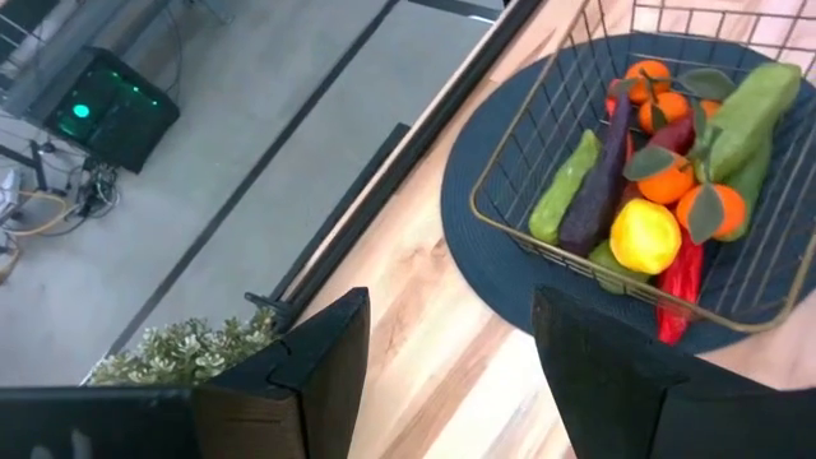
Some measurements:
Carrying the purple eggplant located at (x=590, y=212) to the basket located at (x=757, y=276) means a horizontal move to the right in the frame.
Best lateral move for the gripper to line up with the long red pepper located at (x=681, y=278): right.
